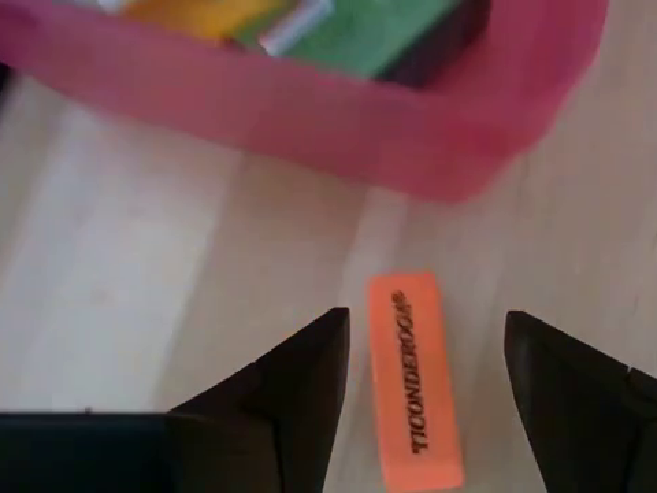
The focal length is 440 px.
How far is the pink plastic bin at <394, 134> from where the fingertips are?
4.7 centimetres

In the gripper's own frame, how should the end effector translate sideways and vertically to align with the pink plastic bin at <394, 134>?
0.8 centimetres to the left / 4.6 centimetres up

